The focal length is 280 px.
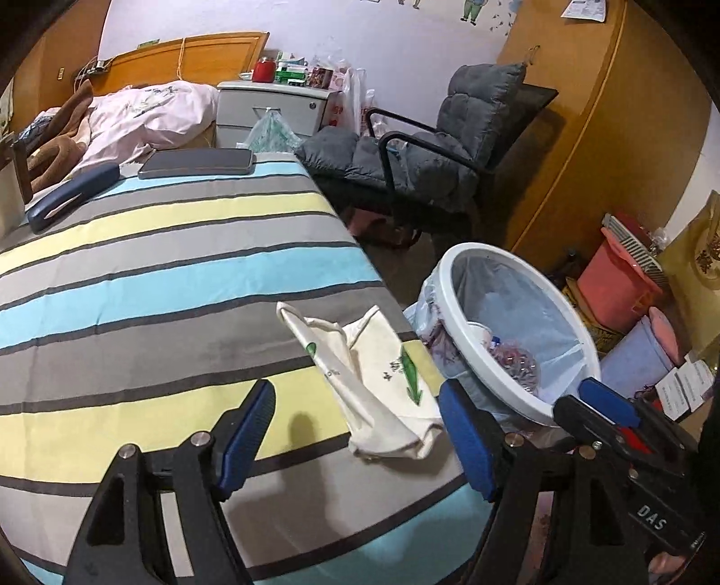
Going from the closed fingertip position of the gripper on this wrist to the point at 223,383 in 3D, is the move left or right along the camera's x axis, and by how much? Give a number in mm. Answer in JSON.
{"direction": "left", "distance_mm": 70}

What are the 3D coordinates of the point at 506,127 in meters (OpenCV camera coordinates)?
(0.321, -0.394, 0.433)

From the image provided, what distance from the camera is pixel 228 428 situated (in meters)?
0.077

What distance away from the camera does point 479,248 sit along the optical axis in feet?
1.017

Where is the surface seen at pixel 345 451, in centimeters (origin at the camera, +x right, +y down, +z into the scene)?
(-0.5, 7.0, 12.7)

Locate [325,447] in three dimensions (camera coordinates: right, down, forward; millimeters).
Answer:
(-15, 67, 126)

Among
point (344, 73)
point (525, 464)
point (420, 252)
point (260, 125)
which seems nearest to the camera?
point (525, 464)

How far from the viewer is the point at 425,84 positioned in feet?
2.928

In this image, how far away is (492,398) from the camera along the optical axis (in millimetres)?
195

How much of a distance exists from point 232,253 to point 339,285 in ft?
0.283

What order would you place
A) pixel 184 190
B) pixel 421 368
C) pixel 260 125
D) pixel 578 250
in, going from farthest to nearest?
1. pixel 260 125
2. pixel 578 250
3. pixel 184 190
4. pixel 421 368

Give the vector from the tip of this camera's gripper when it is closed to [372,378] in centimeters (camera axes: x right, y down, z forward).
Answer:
(0.9, -0.1, 0.8)

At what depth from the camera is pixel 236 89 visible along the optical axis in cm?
61.6

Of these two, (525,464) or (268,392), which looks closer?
(525,464)

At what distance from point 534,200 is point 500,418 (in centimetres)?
60.5

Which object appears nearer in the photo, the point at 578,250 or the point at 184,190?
the point at 184,190

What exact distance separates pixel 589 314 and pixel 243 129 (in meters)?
1.189

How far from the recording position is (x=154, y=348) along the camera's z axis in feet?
0.424

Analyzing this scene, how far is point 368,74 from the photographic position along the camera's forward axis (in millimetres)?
853

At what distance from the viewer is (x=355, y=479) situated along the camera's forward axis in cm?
11.8

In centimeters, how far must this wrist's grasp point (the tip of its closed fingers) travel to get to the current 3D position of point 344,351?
2.0

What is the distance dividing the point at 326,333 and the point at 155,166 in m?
0.329

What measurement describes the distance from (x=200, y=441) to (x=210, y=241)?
176mm

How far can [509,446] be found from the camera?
2.67 inches

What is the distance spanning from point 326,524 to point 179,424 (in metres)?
0.086

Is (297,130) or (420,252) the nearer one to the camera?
(297,130)

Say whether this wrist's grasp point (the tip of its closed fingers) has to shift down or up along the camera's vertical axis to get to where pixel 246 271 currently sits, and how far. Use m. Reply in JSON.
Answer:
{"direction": "up", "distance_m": 0.064}
